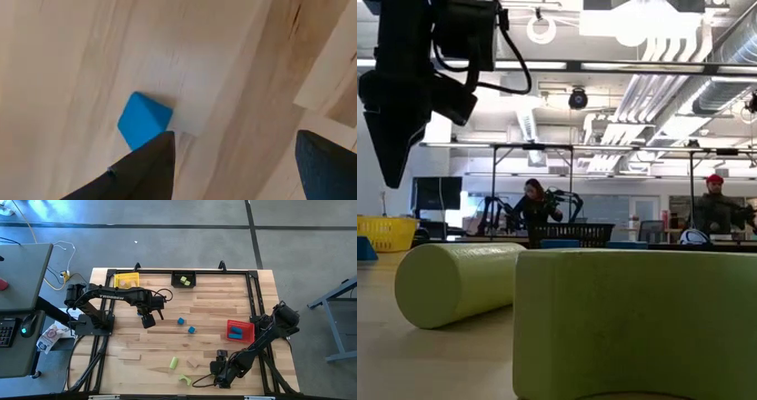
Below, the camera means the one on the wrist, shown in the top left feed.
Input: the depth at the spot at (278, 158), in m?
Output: roughly 0.202 m
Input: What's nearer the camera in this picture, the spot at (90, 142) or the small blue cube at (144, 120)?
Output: the small blue cube at (144, 120)
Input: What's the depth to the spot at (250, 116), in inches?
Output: roughly 7.6 in
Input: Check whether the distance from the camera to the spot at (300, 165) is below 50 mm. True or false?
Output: false
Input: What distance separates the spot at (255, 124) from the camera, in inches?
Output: roughly 7.7 in
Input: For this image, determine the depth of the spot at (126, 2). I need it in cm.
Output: roughly 18.1 cm
